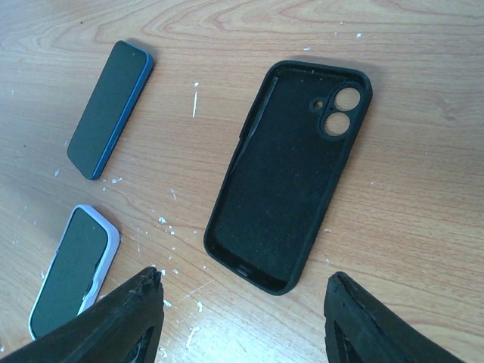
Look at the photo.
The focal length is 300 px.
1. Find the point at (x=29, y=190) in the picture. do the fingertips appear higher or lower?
lower
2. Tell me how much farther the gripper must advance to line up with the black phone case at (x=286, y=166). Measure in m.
0.114 meters
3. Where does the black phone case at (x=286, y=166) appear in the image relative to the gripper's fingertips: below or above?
above
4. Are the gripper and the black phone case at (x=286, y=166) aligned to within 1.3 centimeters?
nope
